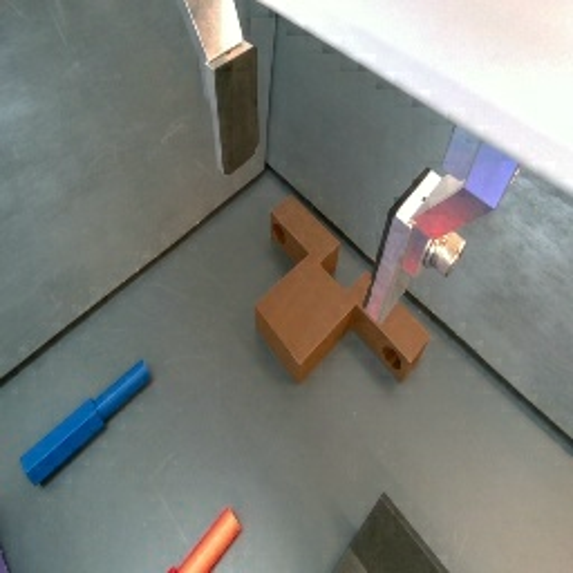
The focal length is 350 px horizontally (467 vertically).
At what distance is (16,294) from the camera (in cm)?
30.6

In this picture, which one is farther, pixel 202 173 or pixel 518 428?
pixel 202 173

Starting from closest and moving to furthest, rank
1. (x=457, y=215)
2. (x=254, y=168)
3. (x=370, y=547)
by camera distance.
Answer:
1. (x=457, y=215)
2. (x=370, y=547)
3. (x=254, y=168)

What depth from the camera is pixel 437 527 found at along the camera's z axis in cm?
25.9

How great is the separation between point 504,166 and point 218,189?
1.146ft

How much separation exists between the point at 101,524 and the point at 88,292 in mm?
161

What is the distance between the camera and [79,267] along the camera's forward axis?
331 millimetres

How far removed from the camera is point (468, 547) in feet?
0.83

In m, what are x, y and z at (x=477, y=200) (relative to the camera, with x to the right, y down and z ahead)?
(0.054, -0.018, 0.094)

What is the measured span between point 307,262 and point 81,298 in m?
0.22

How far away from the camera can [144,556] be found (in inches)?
9.78

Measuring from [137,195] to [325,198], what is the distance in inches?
7.95

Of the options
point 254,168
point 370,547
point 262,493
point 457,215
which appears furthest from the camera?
point 254,168

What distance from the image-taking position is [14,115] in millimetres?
298

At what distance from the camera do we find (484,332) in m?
0.32

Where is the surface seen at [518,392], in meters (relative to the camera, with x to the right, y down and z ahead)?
(0.212, 0.069, 0.309)

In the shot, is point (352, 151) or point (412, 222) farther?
point (352, 151)

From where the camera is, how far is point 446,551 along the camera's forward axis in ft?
0.82

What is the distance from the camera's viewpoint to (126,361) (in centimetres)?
32.0

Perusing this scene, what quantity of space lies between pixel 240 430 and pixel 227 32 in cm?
22.3

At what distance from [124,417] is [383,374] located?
0.23 m

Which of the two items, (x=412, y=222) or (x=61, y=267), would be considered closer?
(x=412, y=222)

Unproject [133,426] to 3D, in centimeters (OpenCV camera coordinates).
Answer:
(-12.3, 8.6, 29.2)
